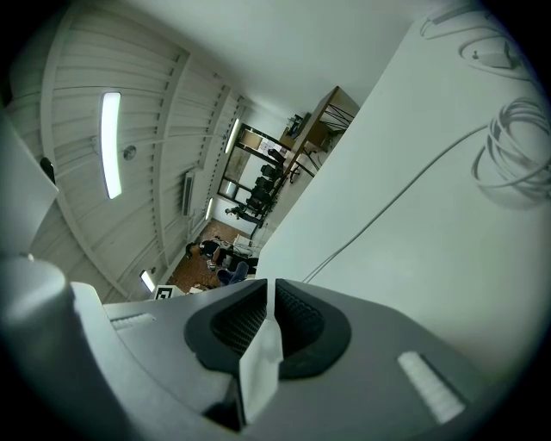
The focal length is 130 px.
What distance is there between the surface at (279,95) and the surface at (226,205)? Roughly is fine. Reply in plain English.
Going straight from the surface at (279,95) to the surface at (226,205) covers 3.6 m.
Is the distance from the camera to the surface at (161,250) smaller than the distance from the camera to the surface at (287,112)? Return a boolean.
False
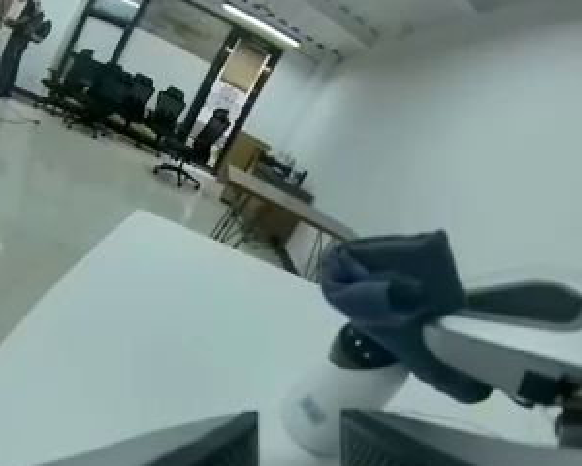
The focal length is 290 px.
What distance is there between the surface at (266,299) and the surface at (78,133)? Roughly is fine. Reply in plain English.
Going straight from the surface at (266,299) to the surface at (78,133) covers 4.3 m.
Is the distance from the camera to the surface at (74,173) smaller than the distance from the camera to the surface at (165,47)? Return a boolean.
True
